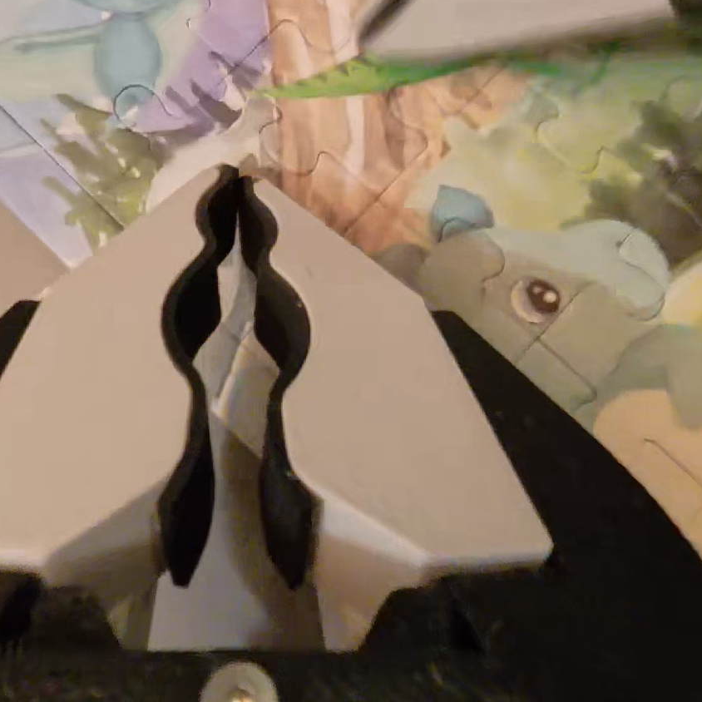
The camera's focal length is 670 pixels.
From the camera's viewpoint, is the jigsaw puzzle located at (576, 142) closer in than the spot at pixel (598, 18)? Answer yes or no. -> No.
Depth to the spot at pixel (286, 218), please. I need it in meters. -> Approximately 0.114 m.
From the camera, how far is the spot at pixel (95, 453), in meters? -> Approximately 0.073 m.
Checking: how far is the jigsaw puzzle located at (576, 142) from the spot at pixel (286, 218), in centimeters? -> Approximately 8.3 cm.
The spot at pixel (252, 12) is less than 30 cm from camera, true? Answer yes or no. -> Yes.
